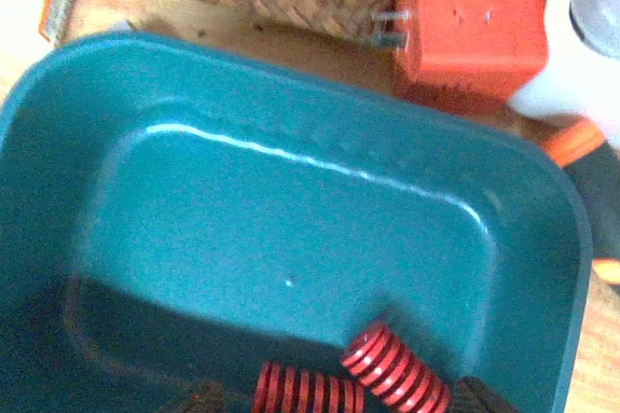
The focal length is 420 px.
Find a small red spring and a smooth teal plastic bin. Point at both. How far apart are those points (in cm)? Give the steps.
Small red spring: at (377, 358), depth ≈ 20.1 cm
Smooth teal plastic bin: at (210, 212), depth ≈ 22.4 cm
Offset across the image ≈ 11.3 cm
Depth offset = 22.4 - 20.1 = 2.3 cm
Distance = sqrt(offset across the image^2 + depth offset^2) = sqrt(11.3^2 + 2.3^2) = 11.5 cm
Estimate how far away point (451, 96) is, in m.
0.214
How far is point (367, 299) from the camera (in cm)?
22.9
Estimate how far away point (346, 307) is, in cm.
22.8
